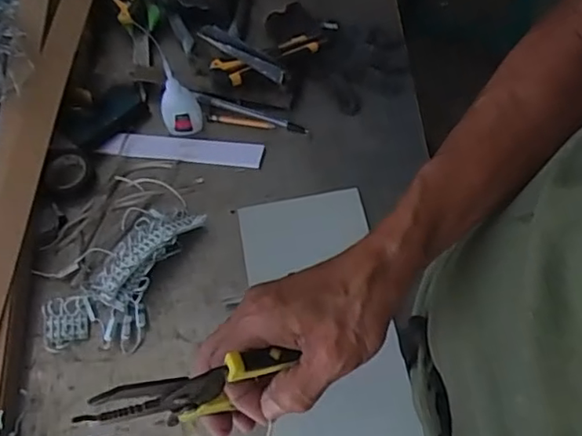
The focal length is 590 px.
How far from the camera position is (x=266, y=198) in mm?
674

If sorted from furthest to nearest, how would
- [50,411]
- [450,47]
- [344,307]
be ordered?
[450,47] > [50,411] > [344,307]

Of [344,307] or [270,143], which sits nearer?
[344,307]

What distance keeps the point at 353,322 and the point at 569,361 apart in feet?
0.36

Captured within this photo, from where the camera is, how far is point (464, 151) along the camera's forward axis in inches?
14.41

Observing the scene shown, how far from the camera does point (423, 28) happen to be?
193.1 centimetres

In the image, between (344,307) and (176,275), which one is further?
(176,275)

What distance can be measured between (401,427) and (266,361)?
288mm

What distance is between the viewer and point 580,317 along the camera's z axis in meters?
0.29

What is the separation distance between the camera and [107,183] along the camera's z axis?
0.70 metres

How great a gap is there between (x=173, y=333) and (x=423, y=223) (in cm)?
34.1

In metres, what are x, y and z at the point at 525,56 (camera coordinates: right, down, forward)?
(0.154, -0.106, 0.386)

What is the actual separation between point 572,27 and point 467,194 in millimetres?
134

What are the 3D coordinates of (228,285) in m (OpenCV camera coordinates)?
(-0.066, 0.071, 0.625)

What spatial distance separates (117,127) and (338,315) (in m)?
0.49

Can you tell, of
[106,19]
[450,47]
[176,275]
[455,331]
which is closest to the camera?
[455,331]

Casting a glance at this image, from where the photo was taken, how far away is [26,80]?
696 millimetres

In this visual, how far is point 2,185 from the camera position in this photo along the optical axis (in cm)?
64.3

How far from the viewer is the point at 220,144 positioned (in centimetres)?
70.9

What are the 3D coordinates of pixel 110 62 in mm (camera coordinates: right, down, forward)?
(-231, -200, 759)

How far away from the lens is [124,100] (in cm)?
75.8

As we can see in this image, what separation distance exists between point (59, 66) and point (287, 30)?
0.969ft
